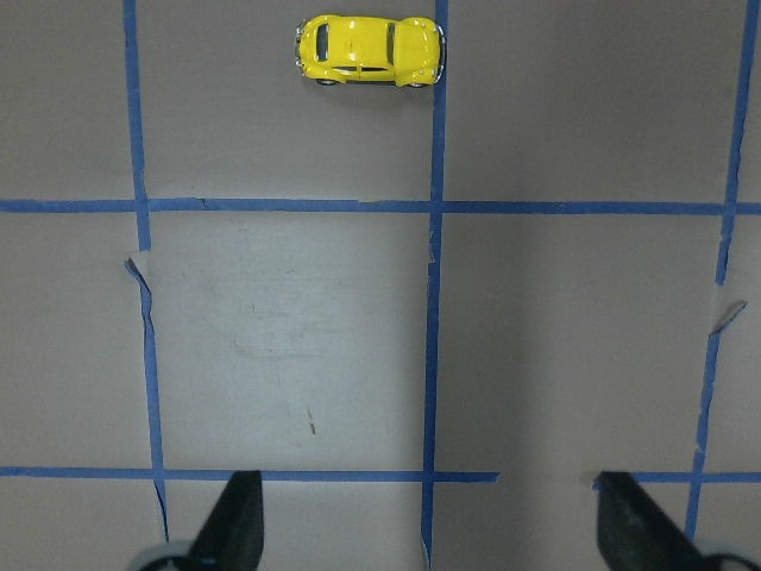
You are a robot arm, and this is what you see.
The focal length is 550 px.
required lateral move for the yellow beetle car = left
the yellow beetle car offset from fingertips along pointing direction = 26.5 centimeters
